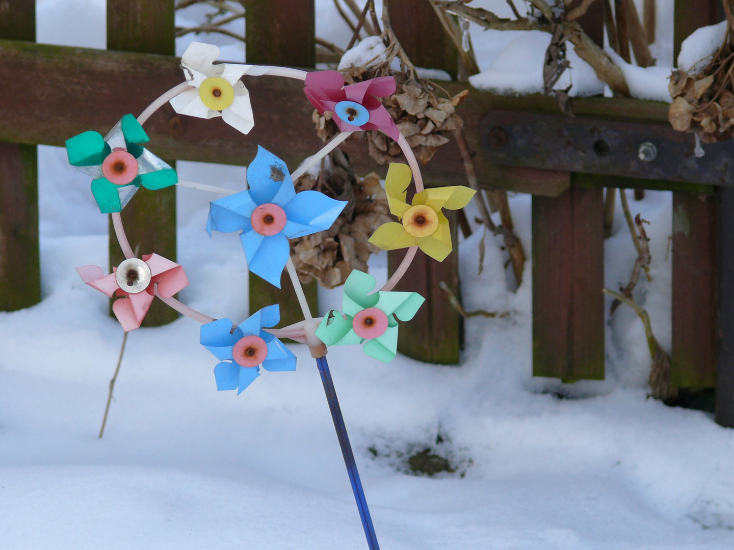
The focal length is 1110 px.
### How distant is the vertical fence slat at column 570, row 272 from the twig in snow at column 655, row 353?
That's roughly 0.15 metres.

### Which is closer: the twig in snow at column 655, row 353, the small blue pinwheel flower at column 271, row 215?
The closer one is the small blue pinwheel flower.

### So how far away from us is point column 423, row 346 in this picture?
Its depth is about 1.51 metres.

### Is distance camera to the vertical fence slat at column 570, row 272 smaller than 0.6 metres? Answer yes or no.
no

